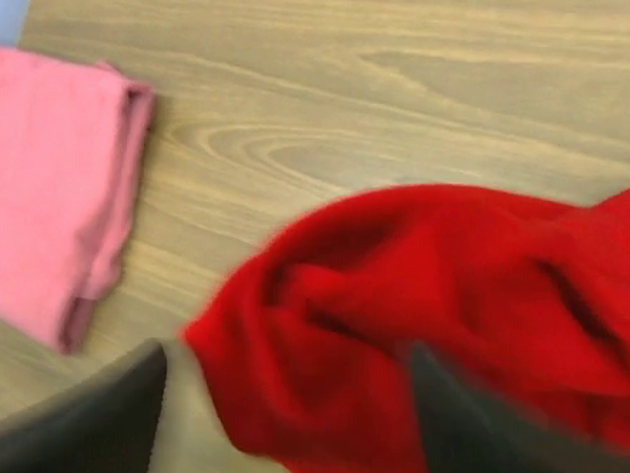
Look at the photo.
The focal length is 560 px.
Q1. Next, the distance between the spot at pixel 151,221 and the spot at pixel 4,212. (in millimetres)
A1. I get 136 millimetres.

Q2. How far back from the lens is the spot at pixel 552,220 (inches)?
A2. Roughly 11 inches from the viewpoint.

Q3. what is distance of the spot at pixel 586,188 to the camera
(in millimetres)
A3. Roughly 309 millimetres.

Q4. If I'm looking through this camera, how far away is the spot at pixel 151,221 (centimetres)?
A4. Looks like 43 centimetres.

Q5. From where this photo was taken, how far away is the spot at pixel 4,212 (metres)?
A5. It's 0.46 metres away.

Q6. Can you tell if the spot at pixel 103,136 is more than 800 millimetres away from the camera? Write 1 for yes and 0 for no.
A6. 0

